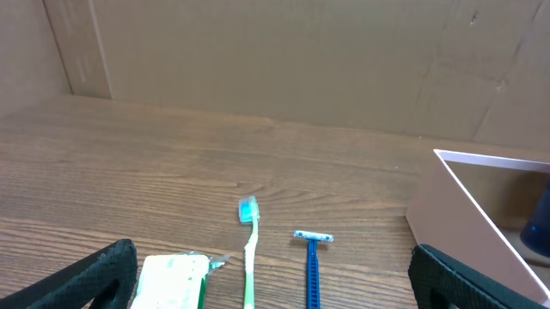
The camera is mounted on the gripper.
lateral/vertical alignment correction for the white-and-green wrapped soap at pixel (173, 279) 0.087 metres left, then 0.126 metres down
I need the approach-axis distance from the fingertips to the white-and-green wrapped soap at pixel (173, 279). 0.094 metres
